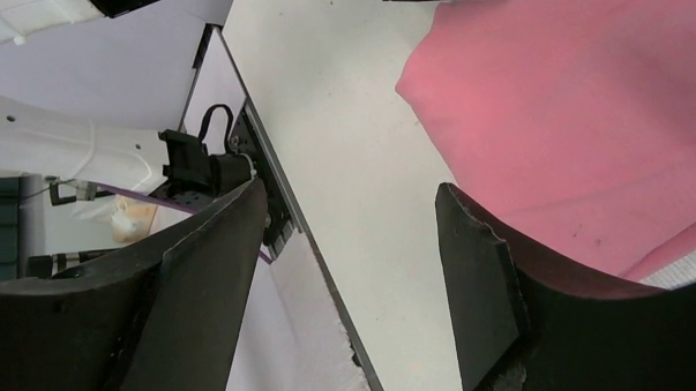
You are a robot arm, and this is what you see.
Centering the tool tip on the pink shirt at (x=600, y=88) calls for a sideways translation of 14.2 cm to the right.
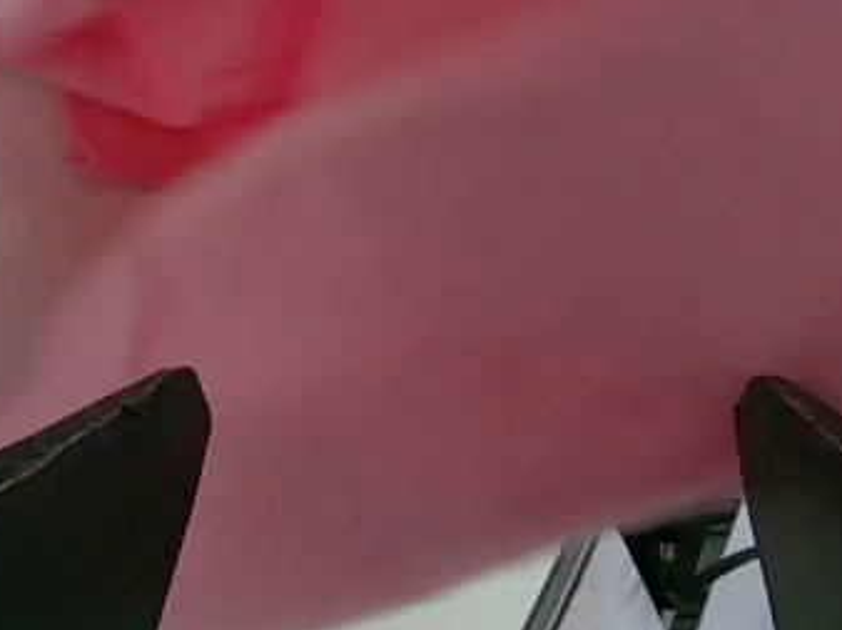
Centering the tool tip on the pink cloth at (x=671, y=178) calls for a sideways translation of 3.3 cm to the right.
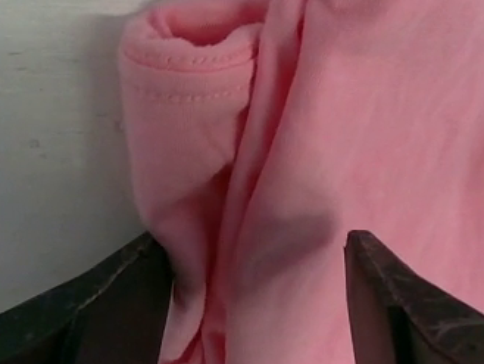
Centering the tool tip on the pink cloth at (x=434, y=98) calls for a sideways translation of 4.9 cm to the right.
